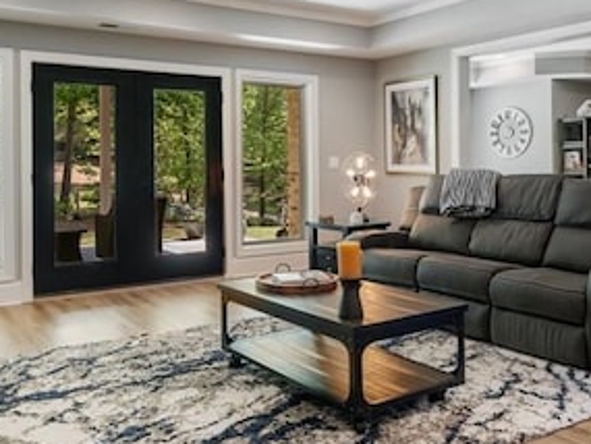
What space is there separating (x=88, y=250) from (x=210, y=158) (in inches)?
57.6

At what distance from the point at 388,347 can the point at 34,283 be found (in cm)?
319

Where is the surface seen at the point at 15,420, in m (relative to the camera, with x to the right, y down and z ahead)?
(-1.25, 0.87, 2.95)

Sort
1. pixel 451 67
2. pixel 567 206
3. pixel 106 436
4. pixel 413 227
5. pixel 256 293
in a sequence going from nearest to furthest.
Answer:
1. pixel 106 436
2. pixel 256 293
3. pixel 567 206
4. pixel 413 227
5. pixel 451 67

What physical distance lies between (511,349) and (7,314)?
12.1 feet

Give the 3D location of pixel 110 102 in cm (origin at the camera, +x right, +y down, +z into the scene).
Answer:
(-169, -110, 584)

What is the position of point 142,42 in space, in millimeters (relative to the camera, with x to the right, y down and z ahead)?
(-1432, -1680, 5900)

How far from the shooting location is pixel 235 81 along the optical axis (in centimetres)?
644

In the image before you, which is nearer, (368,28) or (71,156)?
(71,156)

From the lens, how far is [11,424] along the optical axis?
2902 millimetres

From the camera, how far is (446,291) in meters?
4.32

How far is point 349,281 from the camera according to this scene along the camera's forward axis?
3327 millimetres

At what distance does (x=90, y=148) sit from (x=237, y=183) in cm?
150

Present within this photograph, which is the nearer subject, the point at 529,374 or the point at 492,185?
the point at 529,374

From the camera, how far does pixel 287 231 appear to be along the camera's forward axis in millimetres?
7167

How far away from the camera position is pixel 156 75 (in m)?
6.02

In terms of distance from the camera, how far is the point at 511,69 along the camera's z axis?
9.70 m

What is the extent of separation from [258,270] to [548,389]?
3902 millimetres

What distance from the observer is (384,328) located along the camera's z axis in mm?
2800

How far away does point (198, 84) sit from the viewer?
6256mm

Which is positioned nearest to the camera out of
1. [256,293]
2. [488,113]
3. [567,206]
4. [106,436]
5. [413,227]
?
[106,436]

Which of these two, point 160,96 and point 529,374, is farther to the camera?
point 160,96

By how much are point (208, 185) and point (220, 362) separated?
2979mm
